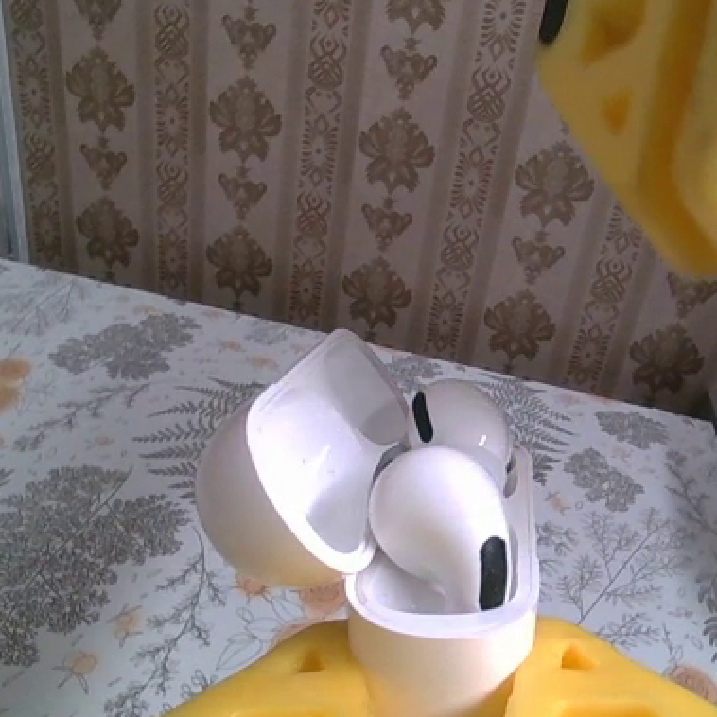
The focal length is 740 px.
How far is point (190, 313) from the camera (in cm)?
66.3
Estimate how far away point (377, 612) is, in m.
0.076
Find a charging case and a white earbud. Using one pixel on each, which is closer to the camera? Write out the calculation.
Charging case: pixel (339, 415), depth ≈ 10.0 cm
White earbud: pixel (437, 511), depth ≈ 7.9 cm
Comparison: 7.9 < 10.0
Closer to the camera: white earbud
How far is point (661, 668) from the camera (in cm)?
40.0
